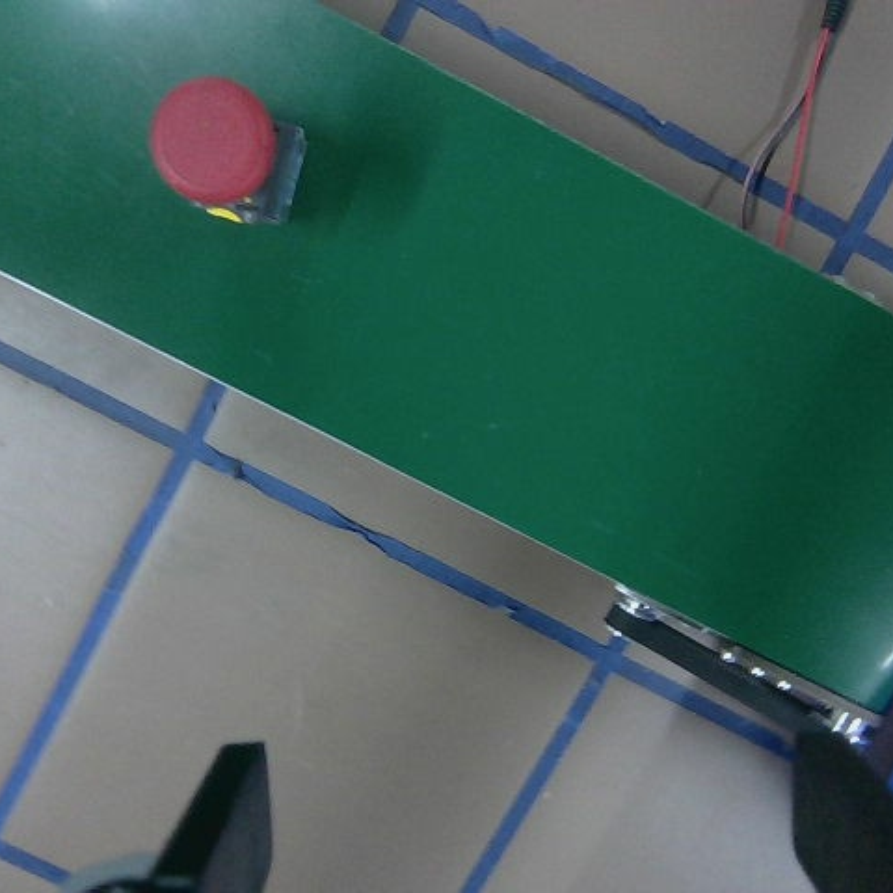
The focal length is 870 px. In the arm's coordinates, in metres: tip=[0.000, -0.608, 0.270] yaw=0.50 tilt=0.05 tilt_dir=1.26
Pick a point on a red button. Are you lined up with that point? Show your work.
Red button: pixel (211, 125)
Spot straight below the gripper: (467, 520)
Offset right in the picture ~ -0.086 m
Offset up in the picture ~ 0.156 m
Picture right, in the arm's axes = (cos(yaw), sin(yaw)) = (cos(0.50), sin(0.50)) = (0.878, 0.479)
Picture up, in the arm's axes = (-sin(yaw), cos(yaw)) = (-0.479, 0.878)
Move = offset right * picture right + offset up * picture up = -0.086 * (0.878, 0.479) + 0.156 * (-0.479, 0.878) = (-0.150, 0.096) m
Target = tip + move = (0.000, -0.608) + (-0.150, 0.096) = (-0.150, -0.512) m
Length of the move = sqrt((-0.150)**2 + 0.096**2) = 0.178 m
Lined up (within 0.02 m)? 0.178 >= 0.02, so no
